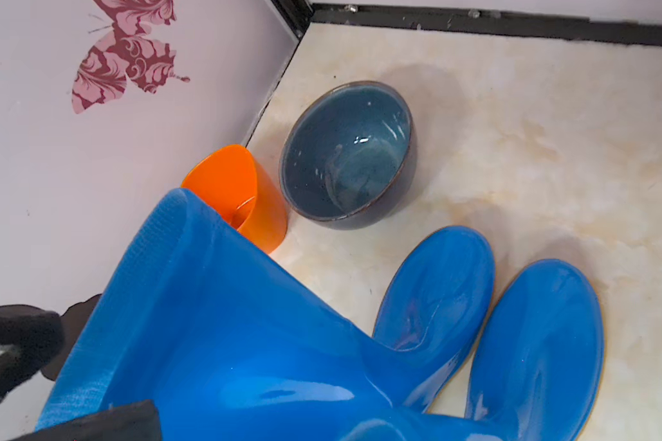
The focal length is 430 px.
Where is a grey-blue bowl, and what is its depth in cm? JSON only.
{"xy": [349, 150], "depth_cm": 46.6}
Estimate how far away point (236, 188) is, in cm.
51.9
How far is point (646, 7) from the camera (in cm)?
38.9
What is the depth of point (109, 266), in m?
0.560
